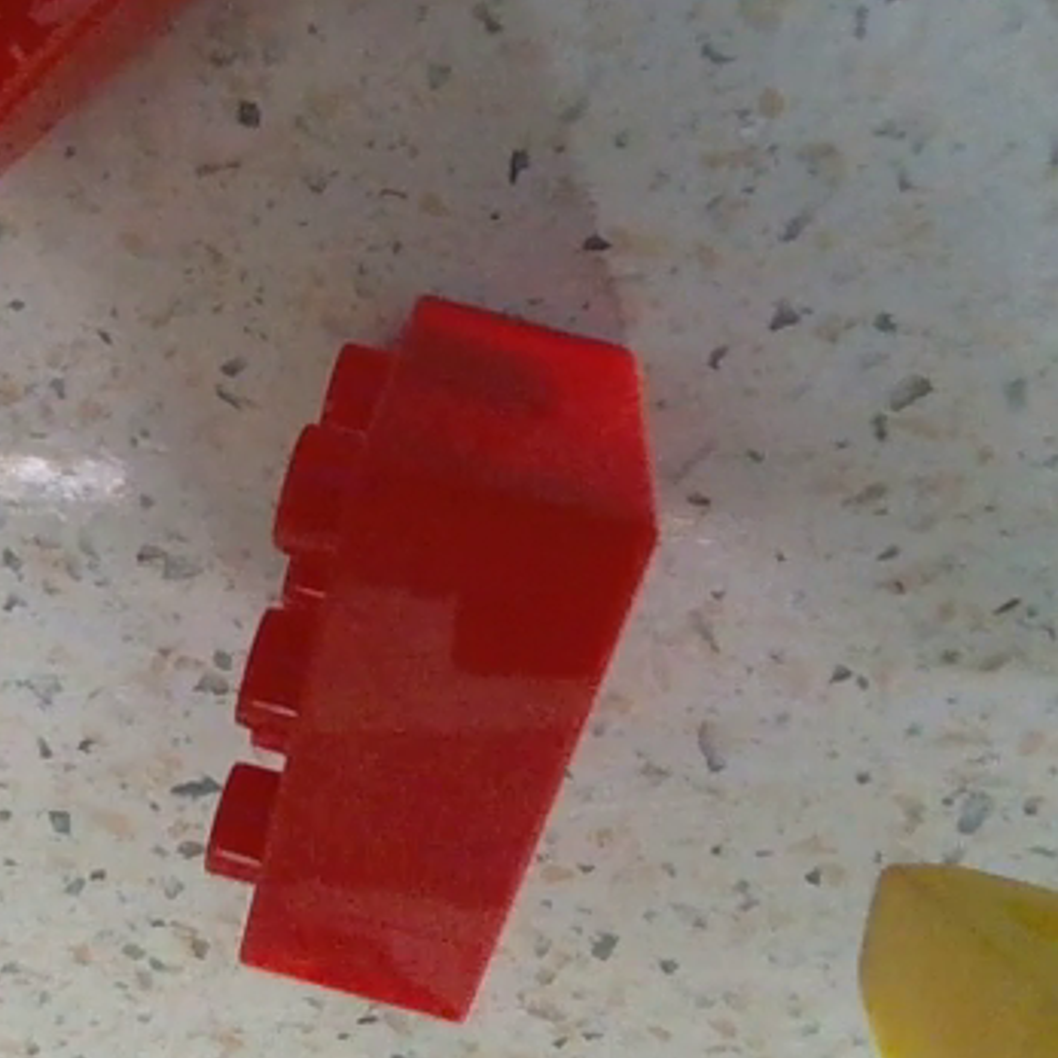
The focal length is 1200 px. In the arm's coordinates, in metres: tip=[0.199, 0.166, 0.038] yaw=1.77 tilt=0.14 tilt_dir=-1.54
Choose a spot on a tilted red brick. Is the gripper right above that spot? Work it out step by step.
Tilted red brick: pixel (440, 657)
Where the gripper would land: (415, 928)
Error right in the picture ≈ 0.002 m
Error up in the picture ≈ 0.026 m
Picture right, in the arm's axes = (cos(yaw), sin(yaw)) = (cos(1.77), sin(1.77)) = (-0.198, 0.980)
Picture up, in the arm's axes = (-sin(yaw), cos(yaw)) = (-0.980, -0.198)
Move = error right × picture right + error up × picture up = 0.002 × (-0.198, 0.980) + 0.026 × (-0.980, -0.198) = (-0.026, -0.003) m
New position = tip + move = (0.199, 0.166) + (-0.026, -0.003) = (0.173, 0.163) m
Length of the move = √((-0.026)² + (-0.003)²) = 0.026 m
Lined up (within 0.02 m)? 0.026 ≥ 0.02, so no
